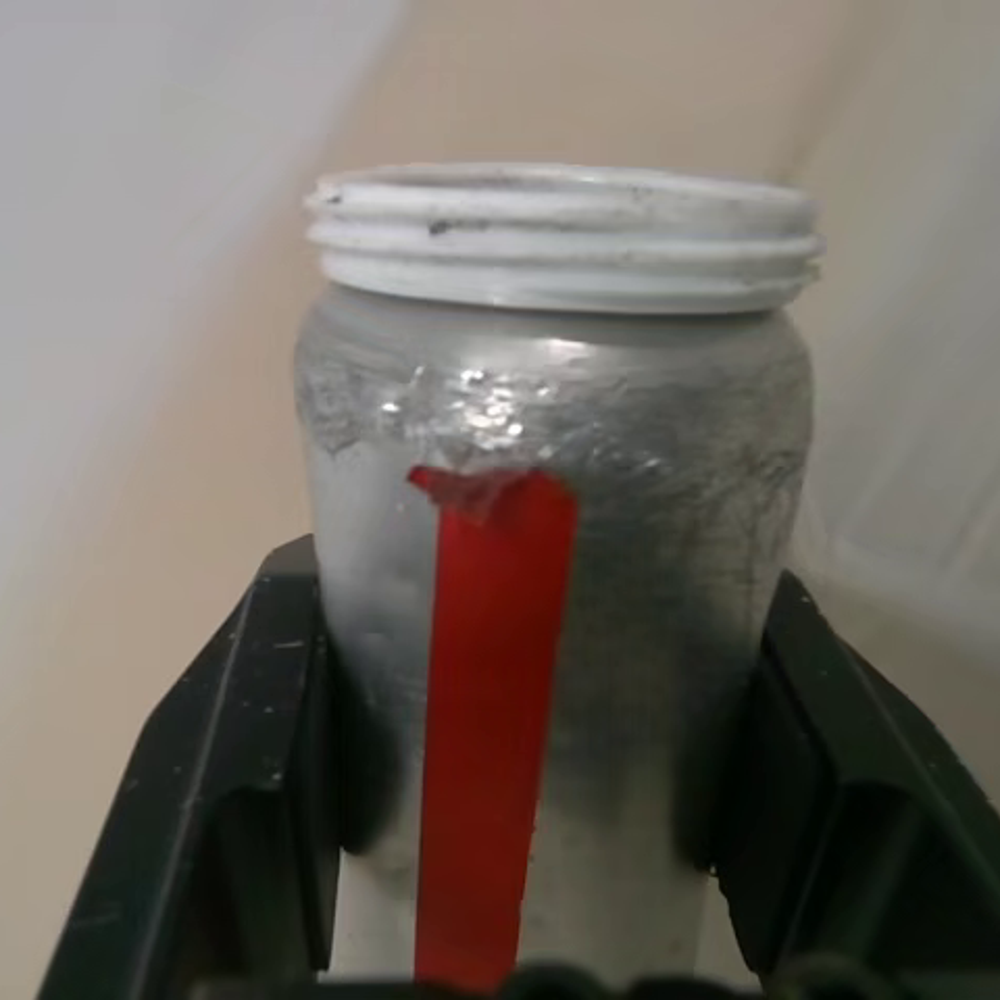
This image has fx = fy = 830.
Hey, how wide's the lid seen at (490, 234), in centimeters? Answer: Around 1.0 cm.
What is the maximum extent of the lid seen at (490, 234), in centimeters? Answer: Around 3.8 cm.
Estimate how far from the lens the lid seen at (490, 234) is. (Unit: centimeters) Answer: Around 5.8 cm.
